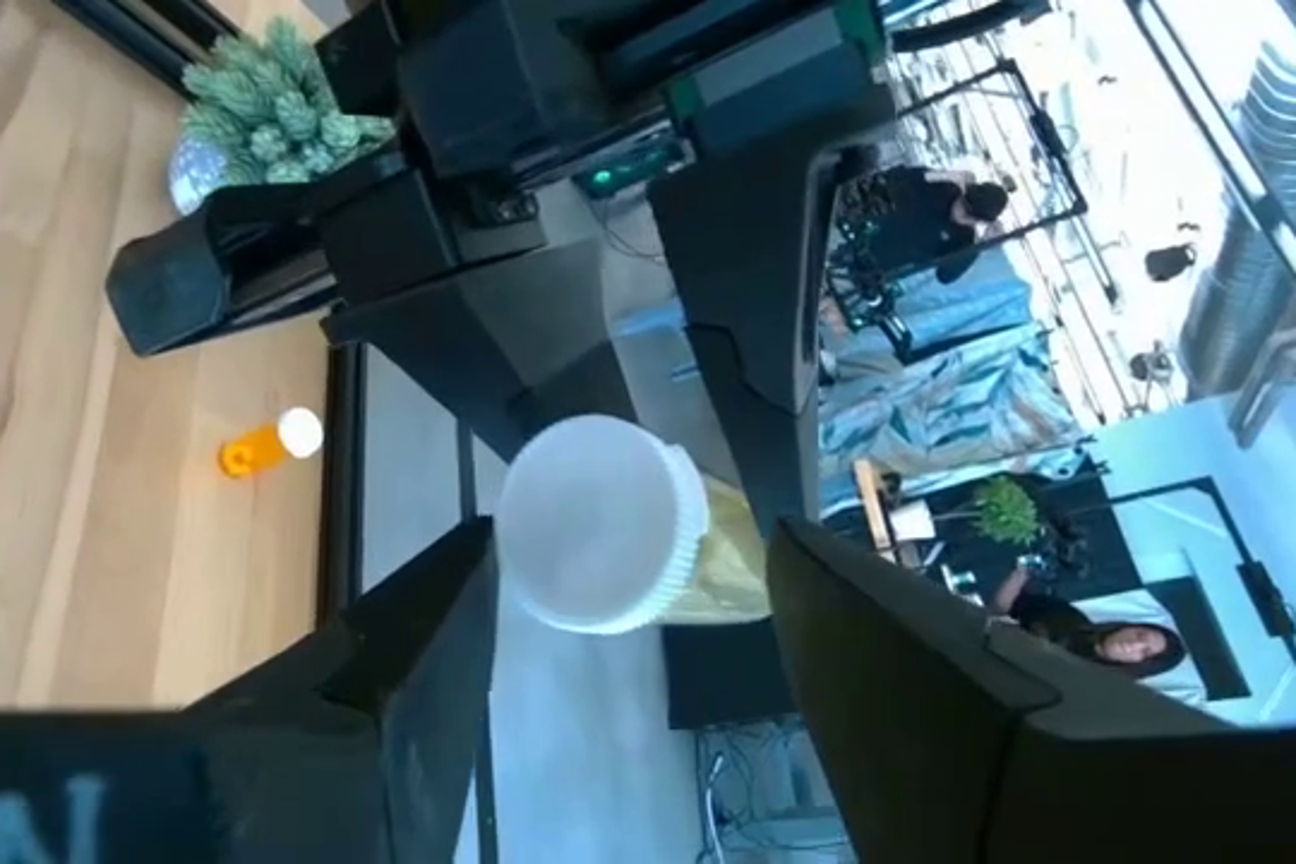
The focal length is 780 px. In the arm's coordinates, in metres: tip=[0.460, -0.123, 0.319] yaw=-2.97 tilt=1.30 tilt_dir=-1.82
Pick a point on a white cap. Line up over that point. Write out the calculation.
White cap: at (598, 522)
Going straight down, the gripper lands at: (620, 557)
Gap right in the image ≈ -0.011 m
Gap up in the image ≈ -0.001 m
Image right, in the arm's axes = (cos(yaw), sin(yaw)) = (cos(-2.97), sin(-2.97)) = (-0.985, -0.171)
Image up, in the arm's axes = (-sin(yaw), cos(yaw)) = (0.171, -0.985)
Move = gap right × image right + gap up × image up = -0.011 × (-0.985, -0.171) + (-0.001) × (0.171, -0.985) = (0.011, 0.003) m
New position = tip + move = (0.460, -0.123) + (0.011, 0.003) = (0.471, -0.120) m
Distance to move = √(0.011² + 0.003²) = 0.011 m
Lined up to begin with (within 0.02 m)? 0.011 < 0.02, so yes
